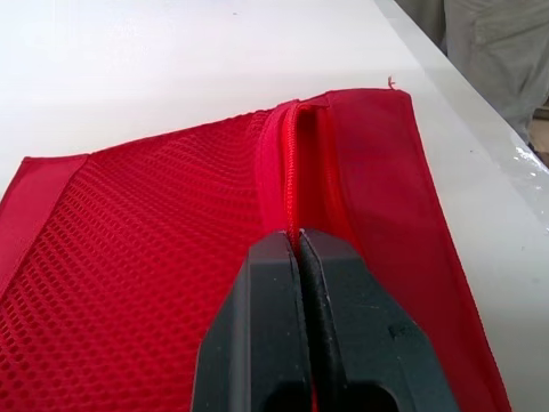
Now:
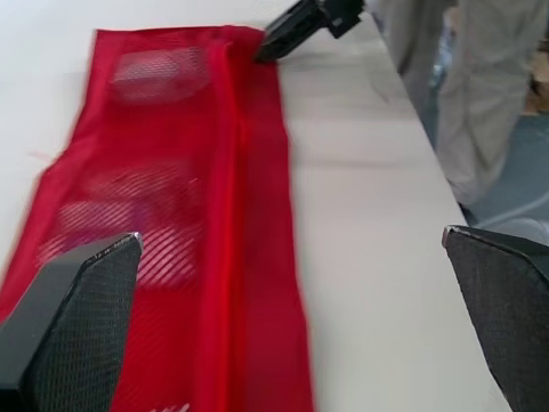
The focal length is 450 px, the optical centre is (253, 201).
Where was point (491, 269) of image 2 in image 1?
on the gripper
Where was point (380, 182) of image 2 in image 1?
out of view
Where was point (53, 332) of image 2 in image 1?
on the gripper
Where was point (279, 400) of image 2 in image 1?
out of view
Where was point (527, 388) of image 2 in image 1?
on the gripper
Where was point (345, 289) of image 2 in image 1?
out of view
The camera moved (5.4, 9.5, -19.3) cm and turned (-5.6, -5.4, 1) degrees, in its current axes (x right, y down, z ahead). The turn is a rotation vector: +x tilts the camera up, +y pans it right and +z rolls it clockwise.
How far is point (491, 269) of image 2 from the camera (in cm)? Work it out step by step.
In image 1: it moves with the camera, so can't triangulate
Depth ≈ 8.5 cm
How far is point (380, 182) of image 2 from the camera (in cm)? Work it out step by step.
In image 1: out of view, so can't triangulate
Depth ≈ 30.2 cm
